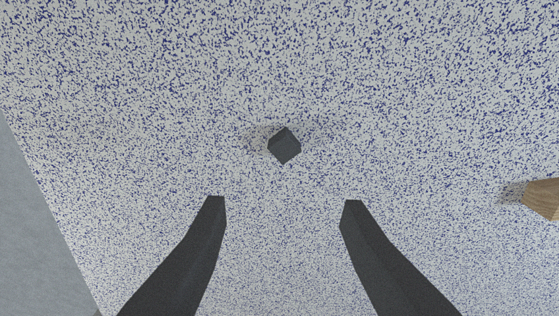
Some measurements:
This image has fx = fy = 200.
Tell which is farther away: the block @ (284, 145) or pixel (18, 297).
pixel (18, 297)
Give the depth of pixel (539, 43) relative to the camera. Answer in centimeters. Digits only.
18.8
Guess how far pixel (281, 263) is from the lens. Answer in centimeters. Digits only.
34.4
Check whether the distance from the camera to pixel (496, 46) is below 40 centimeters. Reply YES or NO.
YES
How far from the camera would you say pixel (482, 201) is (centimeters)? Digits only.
27.5
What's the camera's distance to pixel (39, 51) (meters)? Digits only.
0.200
